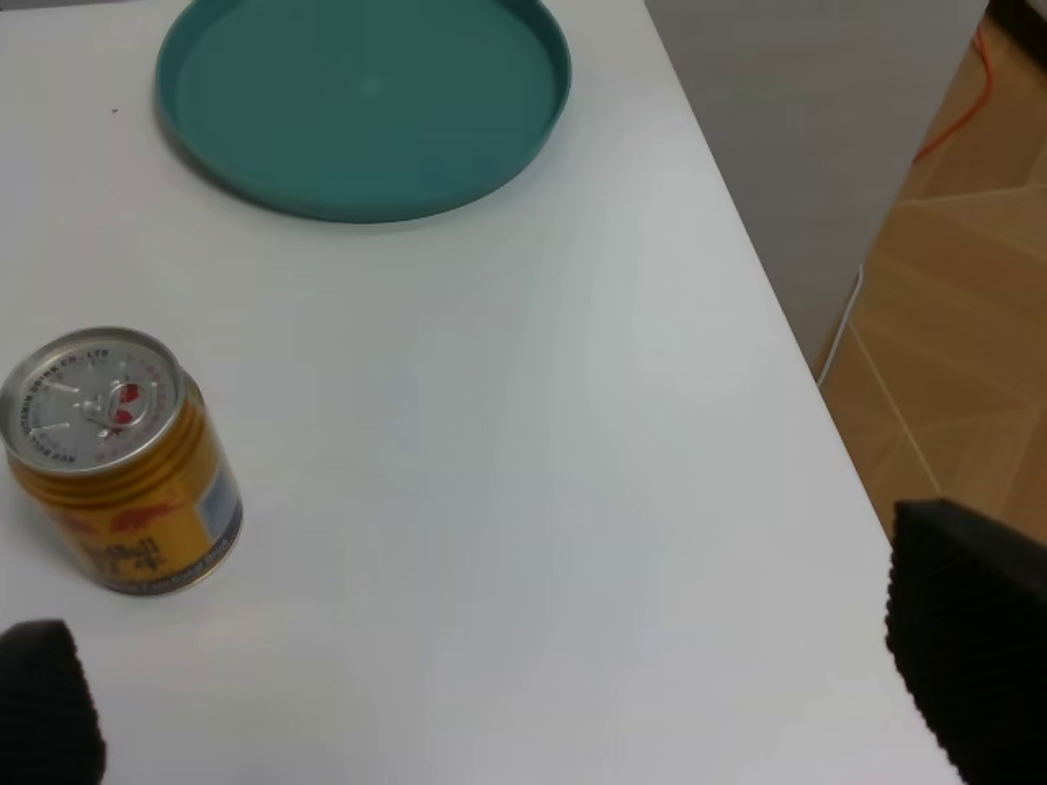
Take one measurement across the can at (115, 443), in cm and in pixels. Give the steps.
True size ~ 9.7 cm
Edges: (41, 348), (212, 568)
Size in the image = sqrt((212 - 41)**2 + (568 - 348)**2) = 279 px
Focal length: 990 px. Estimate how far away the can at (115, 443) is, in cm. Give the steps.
Depth = focal length * true size / size in the image = 990 * 9.7 / 279 = 34.4 cm
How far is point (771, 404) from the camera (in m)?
0.442
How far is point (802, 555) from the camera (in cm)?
39.5
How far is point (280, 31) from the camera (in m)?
0.578
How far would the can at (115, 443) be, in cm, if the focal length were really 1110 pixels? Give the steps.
Depth = focal length * true size / size in the image = 1110 * 9.7 / 279 = 38.6 cm
